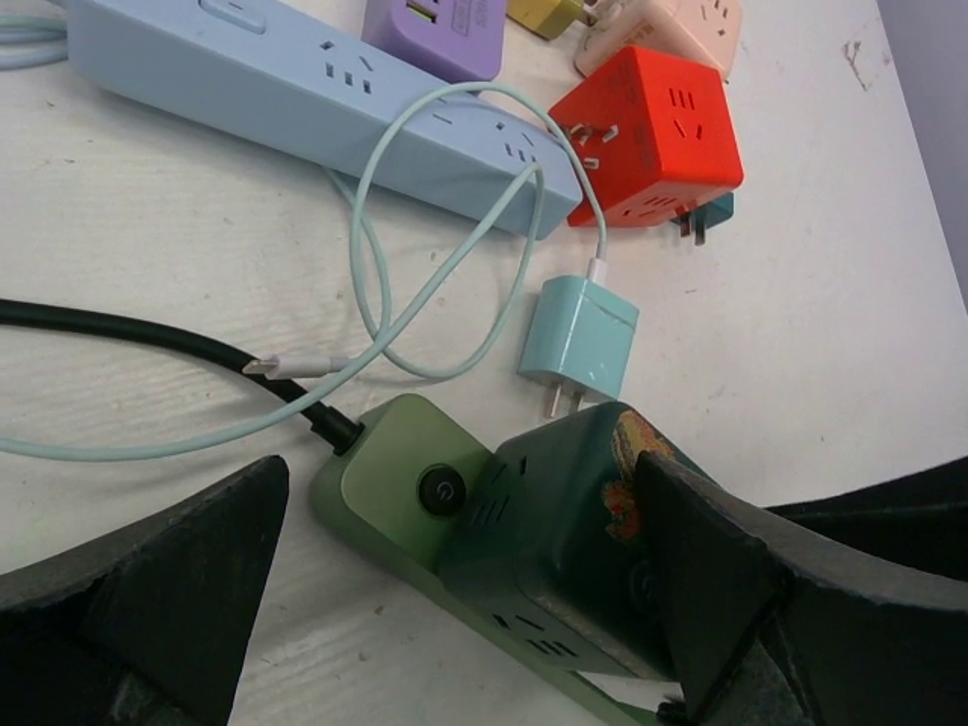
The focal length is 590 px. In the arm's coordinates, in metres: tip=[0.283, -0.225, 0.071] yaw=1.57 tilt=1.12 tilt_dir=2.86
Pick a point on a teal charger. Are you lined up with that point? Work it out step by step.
Teal charger: pixel (580, 341)
Where the gripper would land if it went straight down: (413, 468)
Gap right in the picture ≈ 0.077 m
Gap up in the picture ≈ 0.052 m
Picture right, in the arm's axes = (cos(yaw), sin(yaw)) = (cos(1.57), sin(1.57)) = (0.001, 1.000)
Picture up, in the arm's axes = (-sin(yaw), cos(yaw)) = (-1.000, 0.001)
Move = gap right × picture right + gap up × picture up = 0.077 × (0.001, 1.000) + 0.052 × (-1.000, 0.001) = (-0.052, 0.077) m
New position = tip + move = (0.283, -0.225) + (-0.052, 0.077) = (0.231, -0.148) m
Length of the move = √((-0.052)² + 0.077²) = 0.093 m
Lined up (within 0.02 m)? 0.093 ≥ 0.02, so no
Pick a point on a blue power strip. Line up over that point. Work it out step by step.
Blue power strip: pixel (303, 83)
Where the gripper would land if it went straight down: (413, 468)
Gap right in the picture ≈ -0.040 m
Gap up in the picture ≈ 0.112 m
Picture right, in the arm's axes = (cos(yaw), sin(yaw)) = (cos(1.57), sin(1.57)) = (0.001, 1.000)
Picture up, in the arm's axes = (-sin(yaw), cos(yaw)) = (-1.000, 0.001)
Move = gap right × picture right + gap up × picture up = -0.040 × (0.001, 1.000) + 0.112 × (-1.000, 0.001) = (-0.112, -0.040) m
New position = tip + move = (0.283, -0.225) + (-0.112, -0.040) = (0.171, -0.265) m
Length of the move = √((-0.112)² + (-0.040)²) = 0.119 m
Lined up before moving (within 0.02 m)? 0.119 ≥ 0.02, so no
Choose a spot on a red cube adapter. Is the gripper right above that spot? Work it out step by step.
Red cube adapter: pixel (651, 136)
Where the gripper would land if it went straight down: (413, 468)
Gap right in the picture ≈ 0.094 m
Gap up in the picture ≈ 0.133 m
Picture right, in the arm's axes = (cos(yaw), sin(yaw)) = (cos(1.57), sin(1.57)) = (0.001, 1.000)
Picture up, in the arm's axes = (-sin(yaw), cos(yaw)) = (-1.000, 0.001)
Move = gap right × picture right + gap up × picture up = 0.094 × (0.001, 1.000) + 0.133 × (-1.000, 0.001) = (-0.133, 0.094) m
New position = tip + move = (0.283, -0.225) + (-0.133, 0.094) = (0.150, -0.131) m
Length of the move = √((-0.133)² + 0.094²) = 0.163 m
Lined up (within 0.02 m)? 0.163 ≥ 0.02, so no
